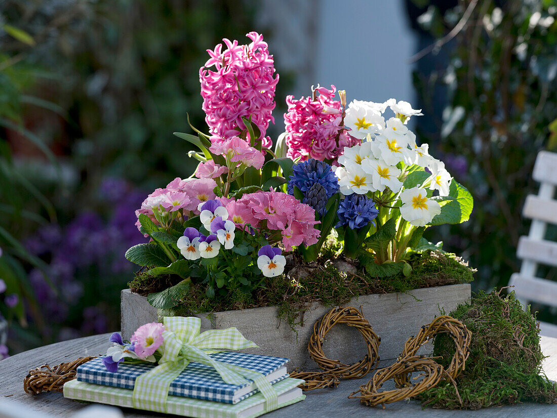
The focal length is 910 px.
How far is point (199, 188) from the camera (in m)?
1.072
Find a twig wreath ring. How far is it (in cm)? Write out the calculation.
Position in the image: (351, 322)
Edges: (325, 314), (365, 374)
Span in the image = sqrt((365 - 325)**2 + (374 - 314)**2) = 72 px
True span ~ 8.3 cm
Distance = focal length * true span / span in the image = 910 * 8.3 / 72 = 104.9 cm
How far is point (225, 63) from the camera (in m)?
1.125
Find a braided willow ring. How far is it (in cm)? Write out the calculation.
Position in the image: (400, 370)
Edges: (348, 396), (441, 366)
Span in the image = sqrt((441 - 348)**2 + (396 - 366)**2) = 98 px
True span ~ 10.3 cm
Distance = focal length * true span / span in the image = 910 * 10.3 / 98 = 95.6 cm
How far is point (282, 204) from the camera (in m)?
0.997
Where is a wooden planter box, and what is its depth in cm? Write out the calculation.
Position in the image: (341, 336)
Edges: (123, 331), (469, 297)
Span in the image = sqrt((469 - 123)**2 + (331 - 297)**2) = 348 px
True span ~ 41.5 cm
Distance = focal length * true span / span in the image = 910 * 41.5 / 348 = 108.5 cm
